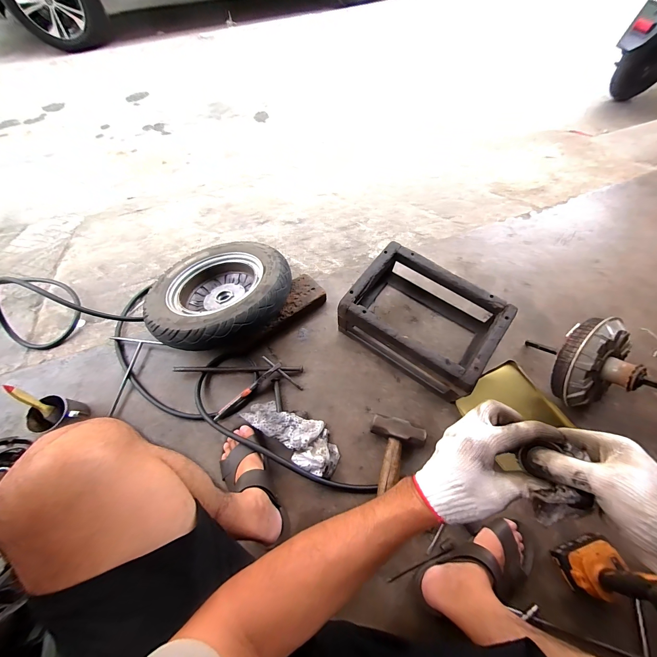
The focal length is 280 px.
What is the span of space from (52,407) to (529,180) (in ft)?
5.99

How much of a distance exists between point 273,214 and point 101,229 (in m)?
0.75

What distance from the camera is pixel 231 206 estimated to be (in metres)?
1.24

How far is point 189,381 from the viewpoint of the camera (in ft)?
2.56

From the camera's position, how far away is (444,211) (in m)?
1.11

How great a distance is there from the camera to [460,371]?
610mm

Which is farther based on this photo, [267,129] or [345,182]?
[267,129]

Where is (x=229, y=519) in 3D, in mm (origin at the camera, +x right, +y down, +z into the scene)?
(-157, 304, 450)

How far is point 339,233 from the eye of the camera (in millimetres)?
1059

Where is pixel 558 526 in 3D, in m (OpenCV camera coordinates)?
(0.506, 0.435, 0.622)

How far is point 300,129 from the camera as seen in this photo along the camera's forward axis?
5.816ft

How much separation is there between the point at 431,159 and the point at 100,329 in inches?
59.85

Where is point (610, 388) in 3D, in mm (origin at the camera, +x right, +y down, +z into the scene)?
(733, 156, 734)

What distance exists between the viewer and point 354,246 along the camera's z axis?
1.01 meters

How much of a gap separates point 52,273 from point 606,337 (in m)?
1.69

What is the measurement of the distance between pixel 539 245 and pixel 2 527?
1322 mm

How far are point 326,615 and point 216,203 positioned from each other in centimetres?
138.5

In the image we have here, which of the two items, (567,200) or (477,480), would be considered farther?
(567,200)

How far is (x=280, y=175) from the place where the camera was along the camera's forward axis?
138.0 centimetres

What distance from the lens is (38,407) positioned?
68.0 centimetres

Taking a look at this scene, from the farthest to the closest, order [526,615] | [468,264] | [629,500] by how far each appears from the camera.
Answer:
[468,264]
[526,615]
[629,500]

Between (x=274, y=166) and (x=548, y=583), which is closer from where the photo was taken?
(x=548, y=583)

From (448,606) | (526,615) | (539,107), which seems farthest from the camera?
(539,107)
